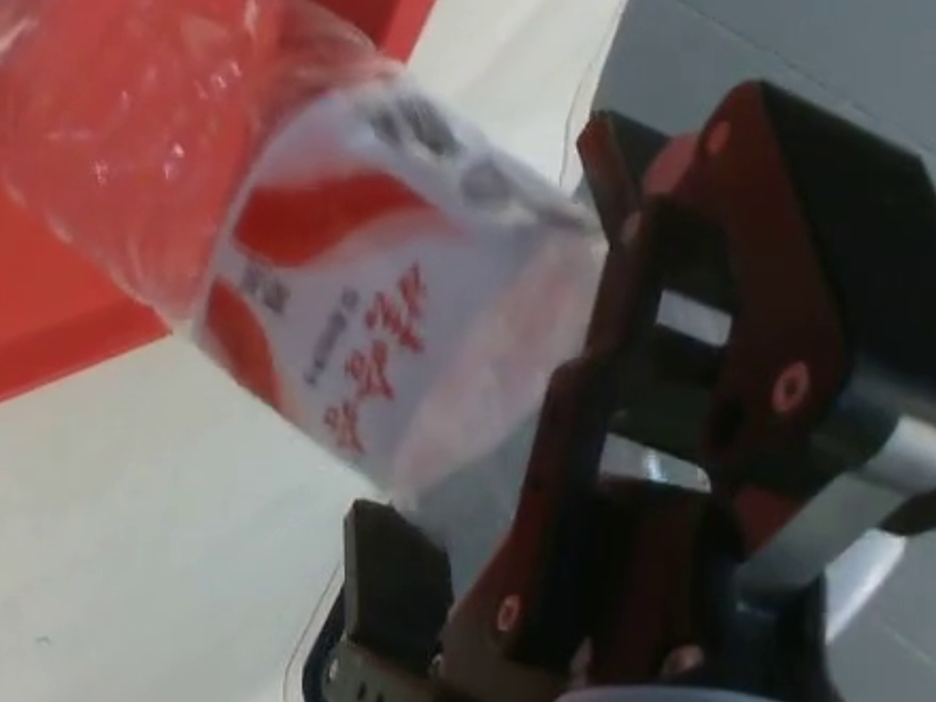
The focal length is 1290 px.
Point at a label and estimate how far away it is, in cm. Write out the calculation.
Pixel: (379, 232)
Edges: (259, 395), (473, 130)
Size in pixels = √((473 − 259)² + (395 − 130)²) = 341 px
Physical size ≈ 6.0 cm
Distance from the camera = focal length × physical size ÷ size in pixels = 1290 × 6.0 ÷ 341 = 22.7 cm
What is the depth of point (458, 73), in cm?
49.9
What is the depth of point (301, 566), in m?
0.74
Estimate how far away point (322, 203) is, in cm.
21.7
